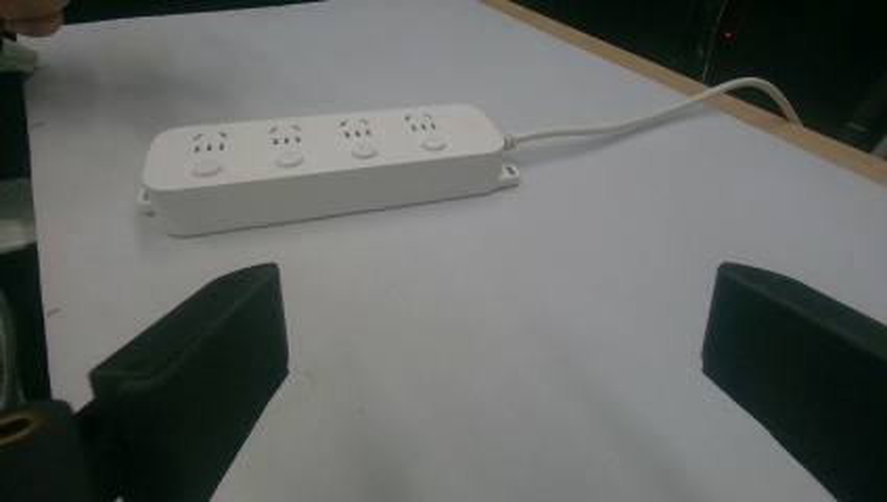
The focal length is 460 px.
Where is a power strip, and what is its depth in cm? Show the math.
Location: (241, 174)
Edges: (145, 187), (504, 139)
Size in the image = √((504 - 145)² + (187 - 139)²) = 362 px
Real size ≈ 20.0 cm
Depth = focal length · real size / size in the image = 460 · 20.0 / 362 = 25.4 cm
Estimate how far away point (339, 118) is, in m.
0.293
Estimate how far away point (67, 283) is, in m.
0.218
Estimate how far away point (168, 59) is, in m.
0.416
